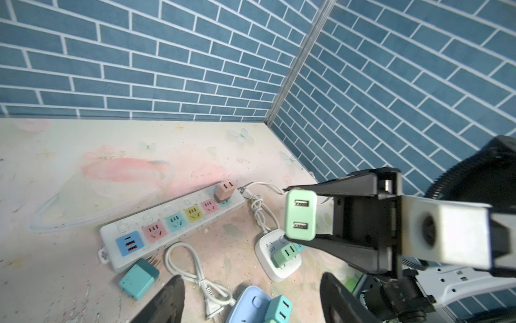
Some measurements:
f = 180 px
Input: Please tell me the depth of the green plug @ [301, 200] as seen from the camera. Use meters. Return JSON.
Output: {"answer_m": 0.163}
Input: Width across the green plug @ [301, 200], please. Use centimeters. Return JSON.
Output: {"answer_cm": 2.6}
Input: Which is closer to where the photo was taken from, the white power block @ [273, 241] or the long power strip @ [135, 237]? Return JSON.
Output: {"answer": "long power strip"}
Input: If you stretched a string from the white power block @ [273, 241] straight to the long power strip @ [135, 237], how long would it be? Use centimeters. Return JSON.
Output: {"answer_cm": 28.9}
